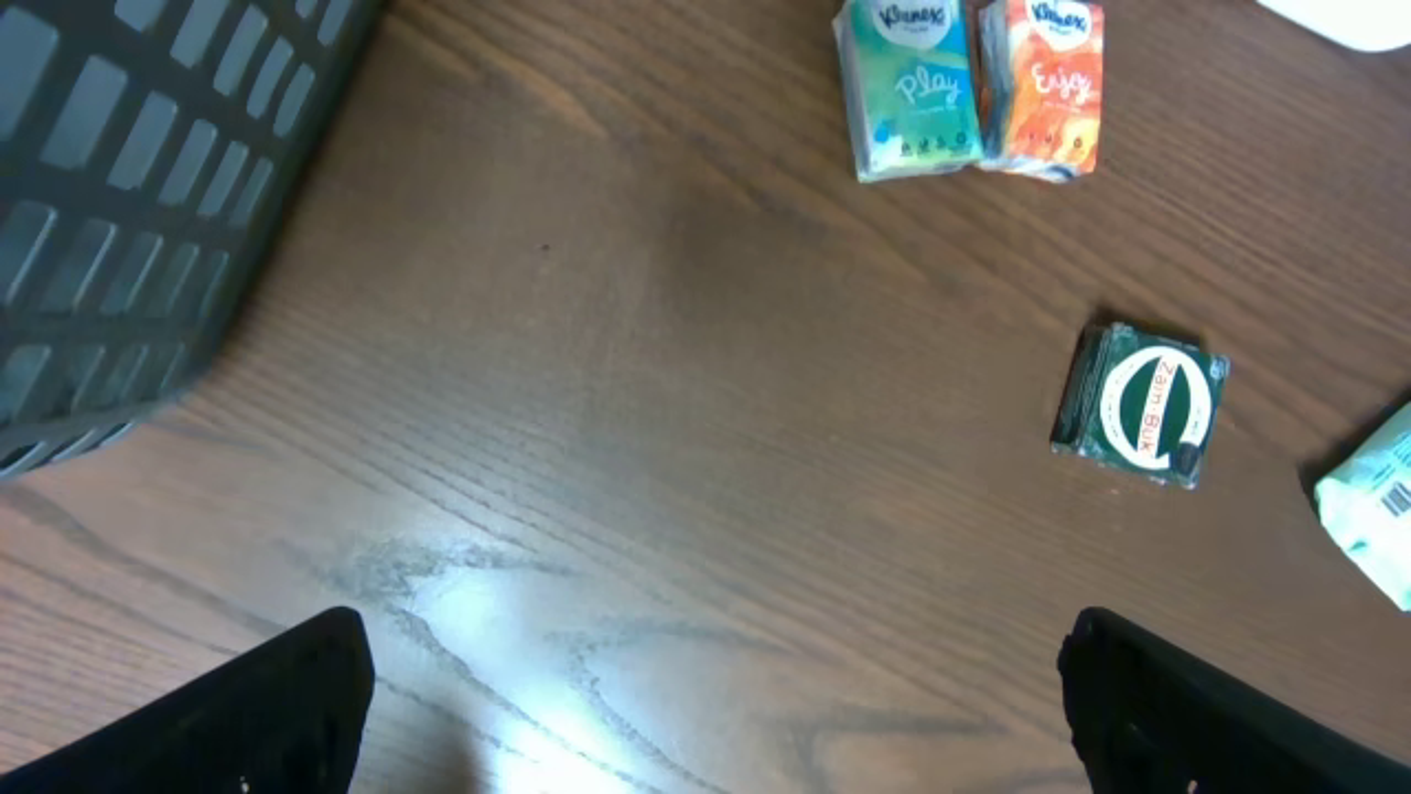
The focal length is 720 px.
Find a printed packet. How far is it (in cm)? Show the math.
Pixel: (1041, 34)
Edge pixels: (988, 91), (1101, 91)
Size in the image = 1101 − 988 = 113 px
True size ≈ 5.1 cm
Distance from the camera = focal length × true size ÷ size in the image = 720 × 5.1 ÷ 113 = 32.5 cm
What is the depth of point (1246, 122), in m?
0.352
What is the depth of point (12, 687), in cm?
29.6
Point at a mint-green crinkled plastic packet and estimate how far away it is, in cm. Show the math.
Pixel: (905, 43)
Edge pixels: (845, 93), (970, 76)
Size in the image = √((970 − 845)² + (93 − 76)²) = 126 px
True size ≈ 5.3 cm
Distance from the camera = focal length × true size ÷ size in the image = 720 × 5.3 ÷ 126 = 30.3 cm
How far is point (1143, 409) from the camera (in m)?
0.324
